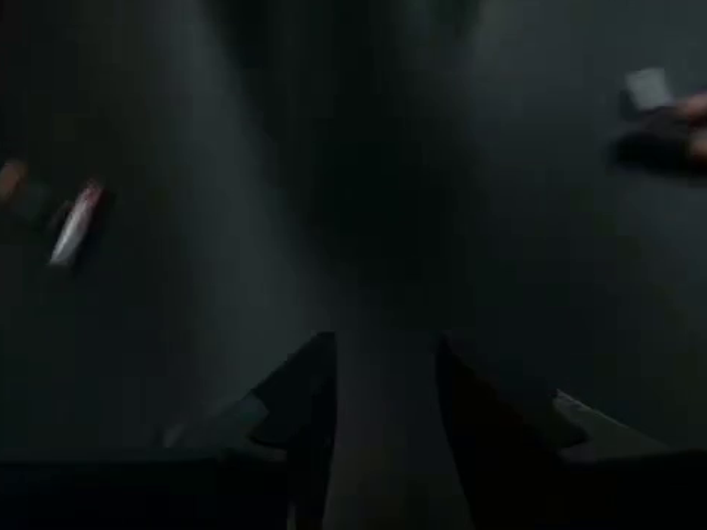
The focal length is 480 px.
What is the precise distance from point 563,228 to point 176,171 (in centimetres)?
20.0

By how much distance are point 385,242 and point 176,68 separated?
19.6 centimetres

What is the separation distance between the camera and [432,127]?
0.880 ft

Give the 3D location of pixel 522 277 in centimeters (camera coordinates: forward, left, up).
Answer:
(21.2, -7.3, -0.6)

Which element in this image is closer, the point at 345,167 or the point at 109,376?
the point at 109,376

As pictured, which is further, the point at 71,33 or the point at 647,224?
the point at 71,33

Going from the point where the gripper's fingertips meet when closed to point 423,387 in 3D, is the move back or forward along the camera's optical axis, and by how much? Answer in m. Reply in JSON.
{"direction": "back", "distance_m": 0.032}

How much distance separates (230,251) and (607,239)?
0.175 metres

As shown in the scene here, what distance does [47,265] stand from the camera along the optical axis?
0.742 ft

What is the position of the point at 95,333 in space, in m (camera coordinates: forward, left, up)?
(0.205, 0.113, -0.030)

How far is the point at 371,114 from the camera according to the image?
0.276m

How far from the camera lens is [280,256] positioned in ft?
0.733

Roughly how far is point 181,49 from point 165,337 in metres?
0.217

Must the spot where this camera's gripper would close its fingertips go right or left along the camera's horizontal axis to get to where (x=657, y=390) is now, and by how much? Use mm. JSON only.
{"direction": "right", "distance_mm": 107}

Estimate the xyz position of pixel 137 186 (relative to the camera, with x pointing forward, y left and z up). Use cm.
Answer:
(25.3, 11.6, 4.2)

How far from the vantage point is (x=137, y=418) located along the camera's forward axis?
18.4cm

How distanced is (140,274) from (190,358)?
0.174 ft

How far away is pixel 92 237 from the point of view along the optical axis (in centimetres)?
23.5

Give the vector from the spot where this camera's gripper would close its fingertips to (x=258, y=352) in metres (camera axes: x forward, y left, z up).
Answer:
(0.088, 0.046, -0.017)

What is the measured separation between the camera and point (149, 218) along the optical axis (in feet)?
0.787

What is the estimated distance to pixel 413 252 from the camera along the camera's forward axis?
0.222 meters

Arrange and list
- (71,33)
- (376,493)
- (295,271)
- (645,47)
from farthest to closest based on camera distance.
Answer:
(71,33)
(645,47)
(295,271)
(376,493)

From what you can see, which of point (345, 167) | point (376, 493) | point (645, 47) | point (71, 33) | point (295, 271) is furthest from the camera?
point (71, 33)

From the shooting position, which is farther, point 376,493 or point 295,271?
point 295,271

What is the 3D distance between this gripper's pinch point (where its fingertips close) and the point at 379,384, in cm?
3.4

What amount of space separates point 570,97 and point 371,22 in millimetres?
142

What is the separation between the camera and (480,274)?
214mm
